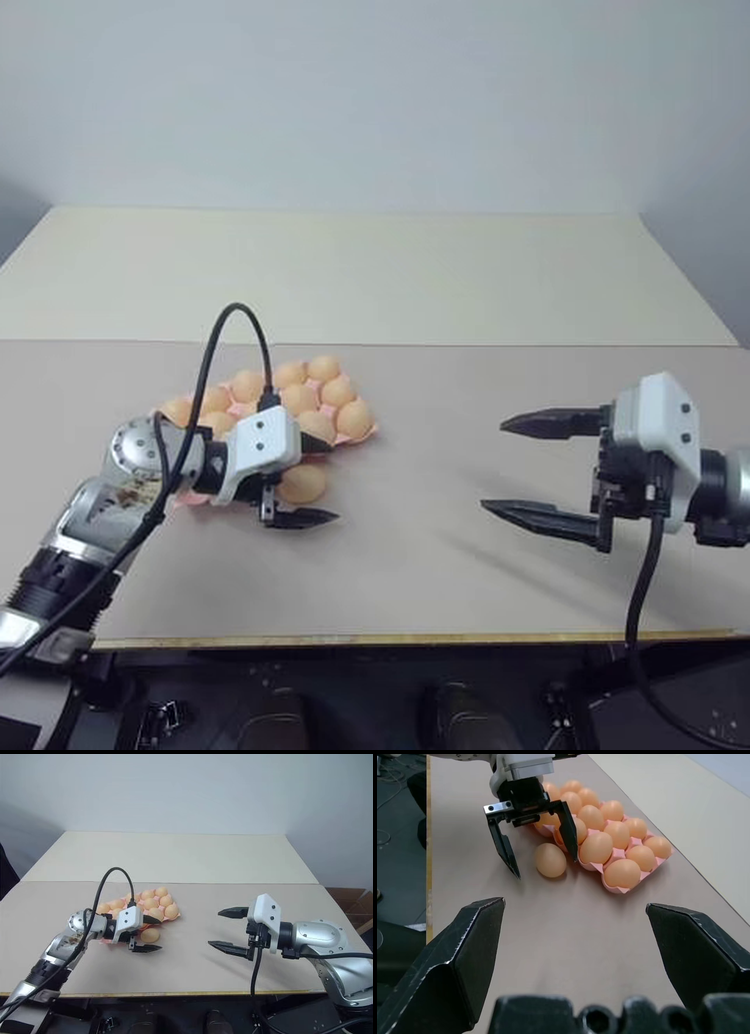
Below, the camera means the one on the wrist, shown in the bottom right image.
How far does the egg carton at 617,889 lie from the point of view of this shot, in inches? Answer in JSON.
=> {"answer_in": 10.9}
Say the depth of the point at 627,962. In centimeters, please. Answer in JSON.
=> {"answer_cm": 23.6}
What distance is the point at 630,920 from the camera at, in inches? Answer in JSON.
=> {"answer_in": 10.8}
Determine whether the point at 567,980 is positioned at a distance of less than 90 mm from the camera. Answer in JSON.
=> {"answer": false}
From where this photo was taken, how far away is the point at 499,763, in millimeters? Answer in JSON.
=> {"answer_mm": 228}
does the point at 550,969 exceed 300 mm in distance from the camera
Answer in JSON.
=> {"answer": false}
